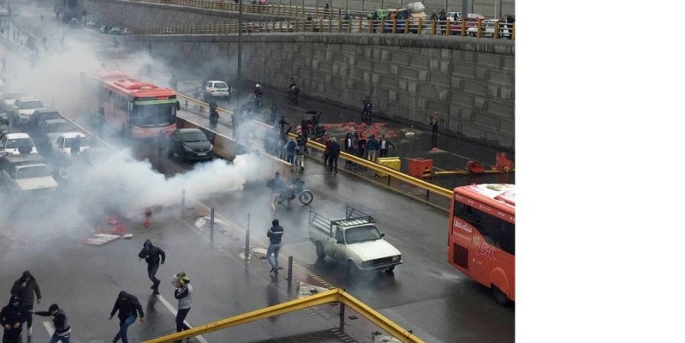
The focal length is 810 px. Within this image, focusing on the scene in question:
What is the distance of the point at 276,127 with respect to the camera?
34.8m

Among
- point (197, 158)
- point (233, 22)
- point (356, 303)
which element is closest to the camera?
point (356, 303)

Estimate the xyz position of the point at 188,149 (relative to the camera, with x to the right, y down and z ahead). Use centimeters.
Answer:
(-592, -84, 3141)

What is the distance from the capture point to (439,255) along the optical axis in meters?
20.9

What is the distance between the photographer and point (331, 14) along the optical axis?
176 ft

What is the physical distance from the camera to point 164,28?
77750 mm

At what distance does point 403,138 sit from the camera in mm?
39125

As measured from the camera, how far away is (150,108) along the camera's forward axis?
34250 mm

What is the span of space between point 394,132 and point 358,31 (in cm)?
915

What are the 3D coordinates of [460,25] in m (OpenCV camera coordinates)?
(5.68, -7.05, 39.34)

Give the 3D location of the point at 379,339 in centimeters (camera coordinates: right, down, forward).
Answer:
(70, 316, 1530)

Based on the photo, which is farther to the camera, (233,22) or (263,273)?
(233,22)

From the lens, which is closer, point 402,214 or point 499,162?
point 402,214

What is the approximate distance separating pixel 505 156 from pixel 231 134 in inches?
510

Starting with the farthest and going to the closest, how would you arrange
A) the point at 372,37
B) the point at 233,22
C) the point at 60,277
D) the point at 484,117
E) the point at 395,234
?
the point at 233,22 > the point at 372,37 > the point at 484,117 > the point at 395,234 > the point at 60,277

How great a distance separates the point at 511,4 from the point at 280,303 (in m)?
34.8

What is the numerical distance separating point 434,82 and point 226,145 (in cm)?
1271

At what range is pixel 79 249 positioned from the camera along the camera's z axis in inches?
814

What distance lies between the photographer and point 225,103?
50594 mm

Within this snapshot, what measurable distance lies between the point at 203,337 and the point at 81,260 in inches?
236

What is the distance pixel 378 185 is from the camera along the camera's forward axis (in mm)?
28547

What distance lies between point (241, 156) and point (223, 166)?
113cm

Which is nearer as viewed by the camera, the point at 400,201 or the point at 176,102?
the point at 400,201
